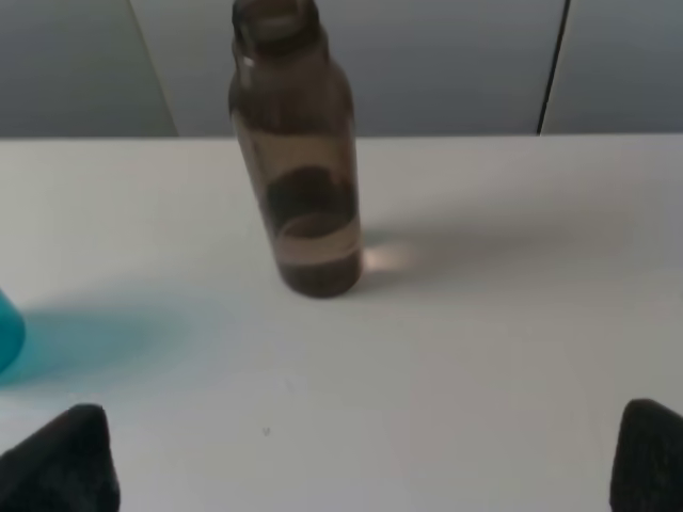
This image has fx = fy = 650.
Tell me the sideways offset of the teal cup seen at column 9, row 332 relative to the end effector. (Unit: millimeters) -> 213 mm to the left, approximately.
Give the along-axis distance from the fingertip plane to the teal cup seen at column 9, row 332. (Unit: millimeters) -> That'd be 285 mm.
